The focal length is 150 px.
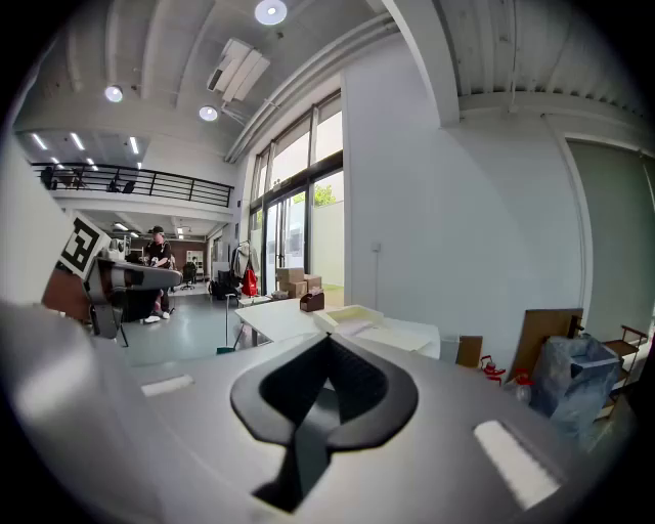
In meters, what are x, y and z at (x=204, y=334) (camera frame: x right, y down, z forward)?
(-2.106, 1.264, 2.002)

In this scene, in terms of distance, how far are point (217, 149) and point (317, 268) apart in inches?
213.59

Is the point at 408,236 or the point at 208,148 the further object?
the point at 208,148

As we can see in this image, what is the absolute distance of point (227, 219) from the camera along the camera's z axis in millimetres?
4685

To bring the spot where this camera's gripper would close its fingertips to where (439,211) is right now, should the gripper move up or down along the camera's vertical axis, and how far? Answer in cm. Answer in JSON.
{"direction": "up", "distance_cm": 44.9}

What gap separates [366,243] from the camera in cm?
157.1

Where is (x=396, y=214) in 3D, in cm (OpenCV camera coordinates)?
(62.0, -41.4, 136.8)

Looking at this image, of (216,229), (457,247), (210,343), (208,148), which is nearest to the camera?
(457,247)

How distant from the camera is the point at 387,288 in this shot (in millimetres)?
1417

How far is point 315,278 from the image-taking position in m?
2.040

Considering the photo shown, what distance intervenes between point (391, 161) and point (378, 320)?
59.14 inches

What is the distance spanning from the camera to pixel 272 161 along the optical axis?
11.916 feet

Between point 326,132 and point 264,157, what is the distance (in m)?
2.613

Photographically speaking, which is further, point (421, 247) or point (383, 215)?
point (383, 215)

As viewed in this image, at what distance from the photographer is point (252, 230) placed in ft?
13.670

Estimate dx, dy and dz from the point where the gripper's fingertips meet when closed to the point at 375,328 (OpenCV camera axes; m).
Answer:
(0.235, 0.307, 0.636)

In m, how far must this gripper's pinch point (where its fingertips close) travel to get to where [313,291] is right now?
1.019

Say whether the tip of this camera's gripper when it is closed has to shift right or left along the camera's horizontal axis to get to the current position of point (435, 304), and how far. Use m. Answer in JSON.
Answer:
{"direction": "right", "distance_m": 0.887}

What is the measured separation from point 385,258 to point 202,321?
3469 millimetres

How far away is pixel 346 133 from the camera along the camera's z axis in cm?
173.6

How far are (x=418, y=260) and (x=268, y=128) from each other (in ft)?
15.215

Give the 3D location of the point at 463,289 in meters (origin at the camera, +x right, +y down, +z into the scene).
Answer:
(1.046, 0.244, 0.994)

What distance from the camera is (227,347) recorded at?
1.397 metres

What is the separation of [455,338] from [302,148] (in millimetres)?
3871

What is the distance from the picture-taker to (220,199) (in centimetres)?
446.1

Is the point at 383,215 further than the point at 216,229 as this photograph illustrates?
No

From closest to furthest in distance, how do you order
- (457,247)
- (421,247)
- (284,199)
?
(457,247)
(421,247)
(284,199)
